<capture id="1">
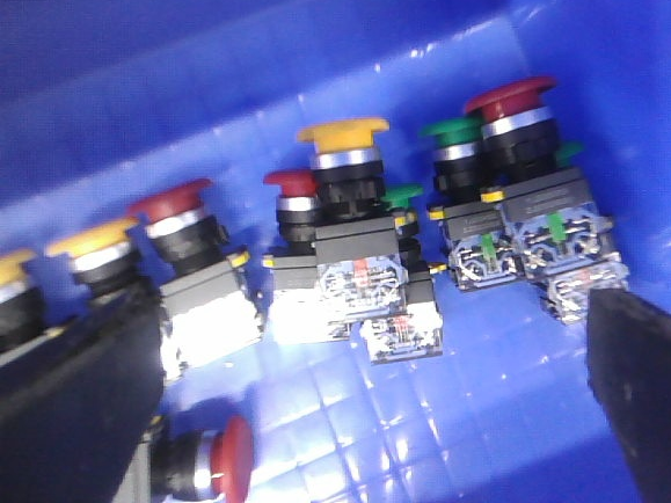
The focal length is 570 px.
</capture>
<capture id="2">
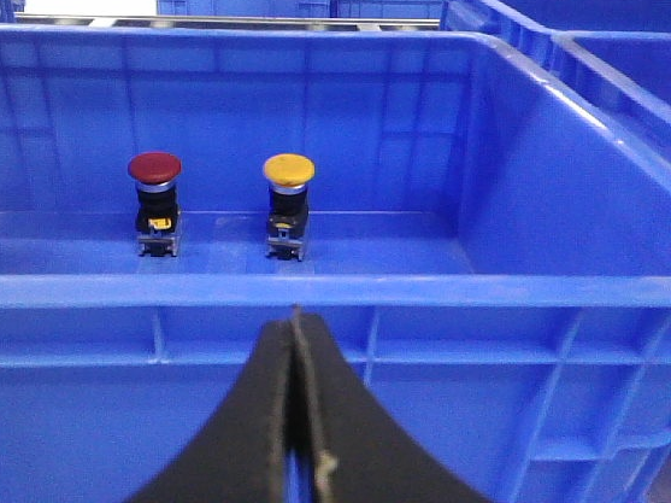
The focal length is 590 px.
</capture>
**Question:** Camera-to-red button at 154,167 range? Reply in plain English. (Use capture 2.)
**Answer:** About 409 mm.

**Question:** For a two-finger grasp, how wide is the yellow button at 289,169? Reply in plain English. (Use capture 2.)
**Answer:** About 36 mm, judging by the image.

